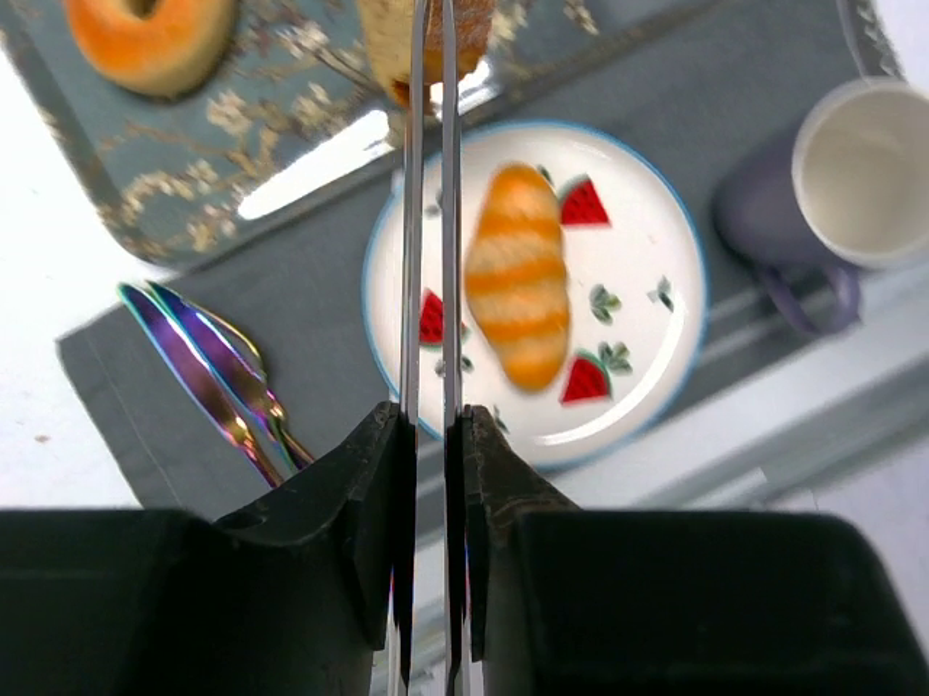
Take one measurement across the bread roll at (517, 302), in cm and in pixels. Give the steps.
True size: about 12.9 cm
Edge pixels: (506, 166), (524, 388)
Size in pixels = sqrt((524 - 506)^2 + (388 - 166)^2) = 223 px
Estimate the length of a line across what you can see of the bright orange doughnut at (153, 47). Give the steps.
True size: about 7.6 cm
Edge pixels: (79, 48), (224, 48)
Size in pixels = 224 - 79 = 145 px
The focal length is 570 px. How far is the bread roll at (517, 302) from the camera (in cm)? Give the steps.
Depth = focal length * true size / size in pixels = 570 * 12.9 / 223 = 33.0 cm
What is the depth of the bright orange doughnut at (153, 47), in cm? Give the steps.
Depth = focal length * true size / size in pixels = 570 * 7.6 / 145 = 29.9 cm
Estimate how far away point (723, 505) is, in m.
0.376
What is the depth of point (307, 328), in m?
0.353
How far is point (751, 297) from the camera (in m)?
0.360
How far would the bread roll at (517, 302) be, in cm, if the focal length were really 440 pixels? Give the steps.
Depth = focal length * true size / size in pixels = 440 * 12.9 / 223 = 25.5 cm
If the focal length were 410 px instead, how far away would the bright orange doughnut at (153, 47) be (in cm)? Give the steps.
Depth = focal length * true size / size in pixels = 410 * 7.6 / 145 = 21.5 cm
